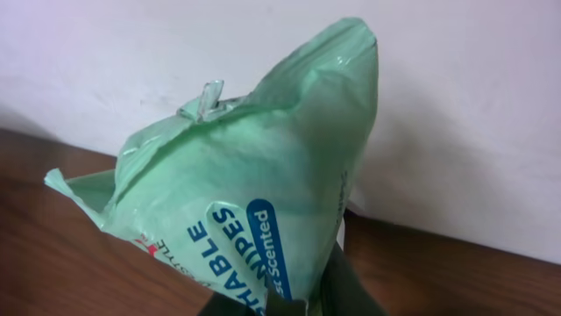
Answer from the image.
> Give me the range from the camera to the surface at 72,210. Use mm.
Approximately 404 millimetres.
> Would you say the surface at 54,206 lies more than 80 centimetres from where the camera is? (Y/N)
N.
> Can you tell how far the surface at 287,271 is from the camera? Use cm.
Approximately 6.3 centimetres.
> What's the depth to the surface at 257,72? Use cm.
Approximately 24.7 centimetres.
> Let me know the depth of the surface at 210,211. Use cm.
Approximately 6.3 centimetres.
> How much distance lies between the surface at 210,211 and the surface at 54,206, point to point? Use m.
Approximately 0.471 metres.
